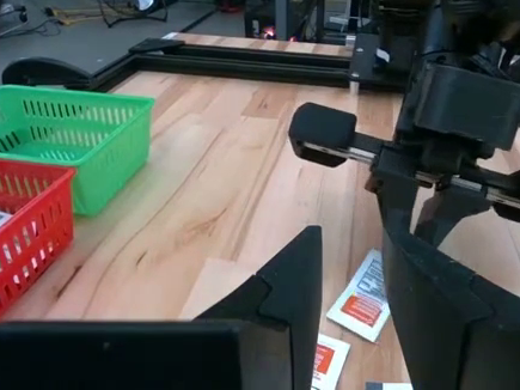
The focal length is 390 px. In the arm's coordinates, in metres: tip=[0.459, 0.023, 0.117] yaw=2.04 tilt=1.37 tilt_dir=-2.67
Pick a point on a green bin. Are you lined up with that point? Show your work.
Green bin: pixel (81, 130)
Where the gripper would land if lowered straight down: below the image
Gap right in the image: about -0.235 m
Gap up in the image: about 0.248 m
Image right, in the arm's axes = (cos(yaw), sin(yaw)) = (cos(2.04), sin(2.04)) = (-0.452, 0.892)
Image up, in the arm's axes = (-sin(yaw), cos(yaw)) = (-0.892, -0.452)
Move = gap right * image right + gap up * image up = -0.235 * (-0.452, 0.892) + 0.248 * (-0.892, -0.452) = (-0.115, -0.322) m
Target = tip + move = (0.459, 0.023) + (-0.115, -0.322) = (0.344, -0.299) m
Distance to move = sqrt((-0.115)^2 + (-0.322)^2) = 0.342 m
Lined up (within 0.02 m)? 0.342 >= 0.02, so no
